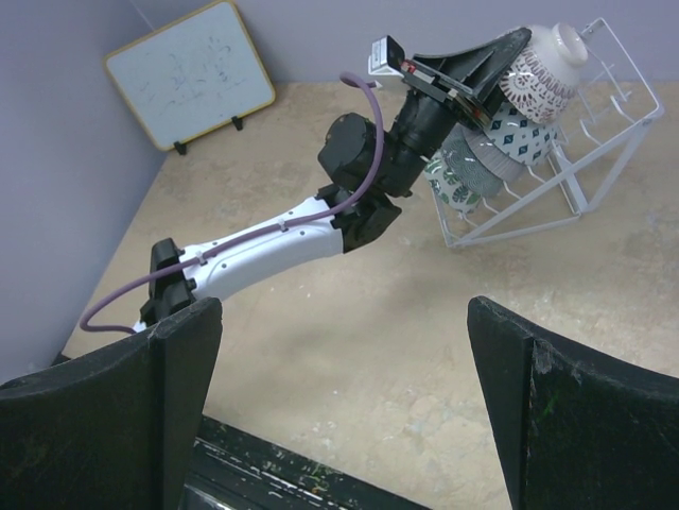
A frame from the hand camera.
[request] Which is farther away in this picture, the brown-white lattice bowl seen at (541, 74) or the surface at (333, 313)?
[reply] the surface at (333, 313)
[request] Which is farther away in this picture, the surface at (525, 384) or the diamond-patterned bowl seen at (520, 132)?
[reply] the diamond-patterned bowl seen at (520, 132)
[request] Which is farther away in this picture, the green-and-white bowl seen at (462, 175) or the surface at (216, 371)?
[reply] the surface at (216, 371)
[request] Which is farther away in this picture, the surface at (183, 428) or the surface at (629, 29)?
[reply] the surface at (629, 29)
